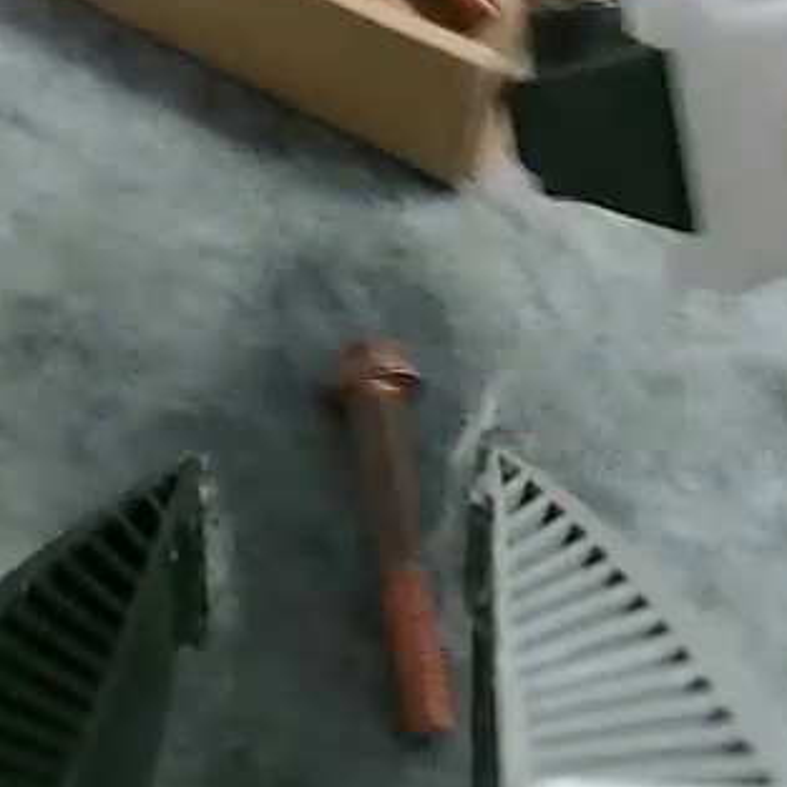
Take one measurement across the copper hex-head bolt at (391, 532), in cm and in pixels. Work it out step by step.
Real size ≈ 7.4 cm
Edge pixels: (371, 344), (413, 739)
Size in pixels = √((413 − 371)² + (739 − 344)²) = 397 px
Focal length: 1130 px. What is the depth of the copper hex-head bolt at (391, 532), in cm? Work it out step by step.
Distance = focal length × real size ÷ size in pixels = 1130 × 7.4 ÷ 397 = 21.1 cm
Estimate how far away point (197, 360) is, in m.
0.234
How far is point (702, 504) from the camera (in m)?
0.214
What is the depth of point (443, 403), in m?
0.227
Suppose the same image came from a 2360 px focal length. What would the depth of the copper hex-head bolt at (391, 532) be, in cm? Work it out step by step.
Distance = focal length × real size ÷ size in pixels = 2360 × 7.4 ÷ 397 = 44.0 cm
